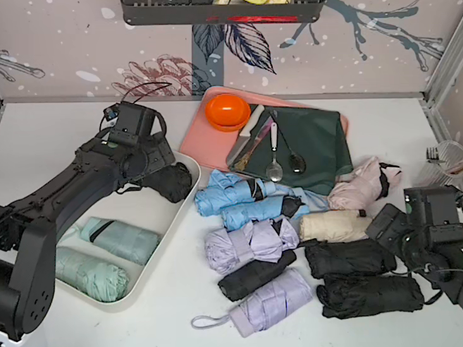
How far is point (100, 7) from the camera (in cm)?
108.8
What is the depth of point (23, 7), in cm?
108.0
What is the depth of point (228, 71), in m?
1.233
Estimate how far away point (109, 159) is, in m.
0.664
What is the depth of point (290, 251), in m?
0.909
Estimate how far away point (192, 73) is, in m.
1.235
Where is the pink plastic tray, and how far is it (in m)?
(212, 91), 1.238 m
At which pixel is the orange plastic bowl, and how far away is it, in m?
(224, 113), 1.145 m
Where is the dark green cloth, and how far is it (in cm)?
(308, 148), 110.5 cm
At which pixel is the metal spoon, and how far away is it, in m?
(274, 171), 1.078 m
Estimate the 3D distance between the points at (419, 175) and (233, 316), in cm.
52.9
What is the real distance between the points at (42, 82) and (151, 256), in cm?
62.1
